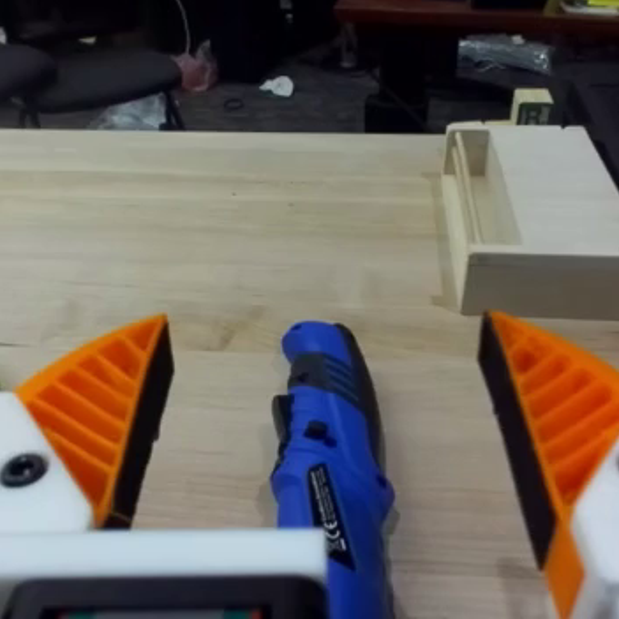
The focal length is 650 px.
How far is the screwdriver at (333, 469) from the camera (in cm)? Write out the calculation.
Real size: about 5.1 cm
Opposite edges: (274, 469), (385, 469)
Apparent size = 385 - 274 = 111 px
Distance = focal length * real size / apparent size = 650 * 5.1 / 111 = 29.9 cm
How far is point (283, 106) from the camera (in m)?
2.93
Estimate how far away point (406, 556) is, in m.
0.30
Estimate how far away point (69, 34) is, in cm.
218.9
